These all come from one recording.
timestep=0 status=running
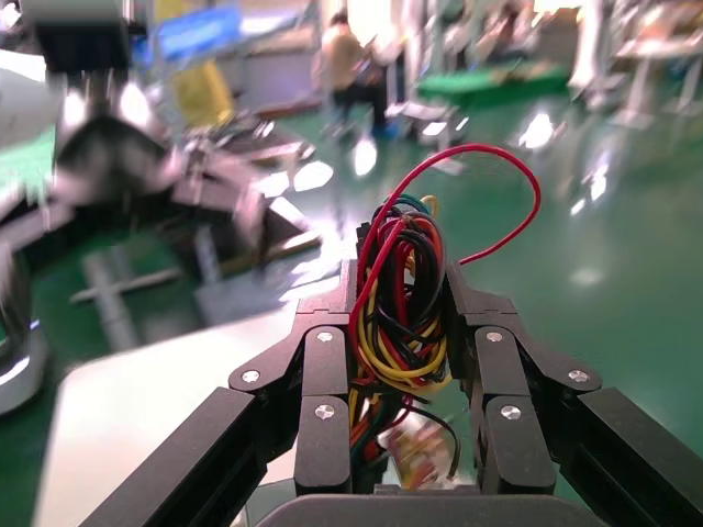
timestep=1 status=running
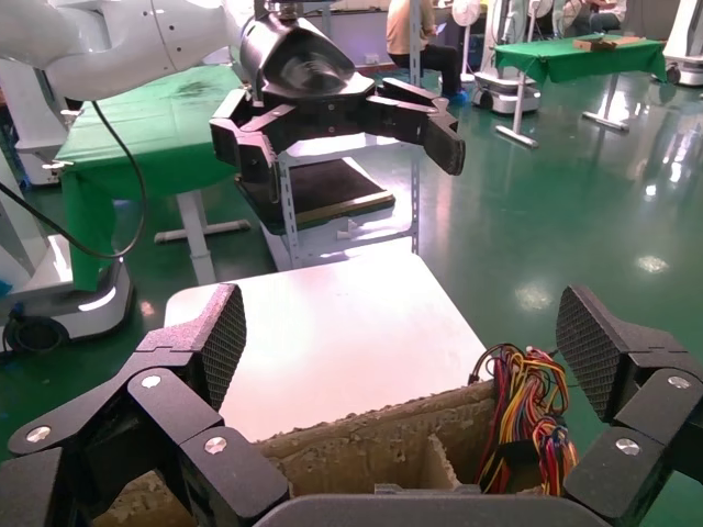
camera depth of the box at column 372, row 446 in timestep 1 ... 1.4 ft
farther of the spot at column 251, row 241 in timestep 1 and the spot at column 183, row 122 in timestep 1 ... The spot at column 251, row 241 in timestep 1
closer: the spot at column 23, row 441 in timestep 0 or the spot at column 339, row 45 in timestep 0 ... The spot at column 23, row 441 in timestep 0
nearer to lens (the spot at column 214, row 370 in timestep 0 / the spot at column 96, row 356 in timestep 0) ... The spot at column 214, row 370 in timestep 0
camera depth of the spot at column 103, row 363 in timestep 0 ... 3.3 ft
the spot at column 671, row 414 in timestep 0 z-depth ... 5.4 ft
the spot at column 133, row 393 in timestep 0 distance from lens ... 3.0 ft
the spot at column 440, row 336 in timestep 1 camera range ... 3.0 ft
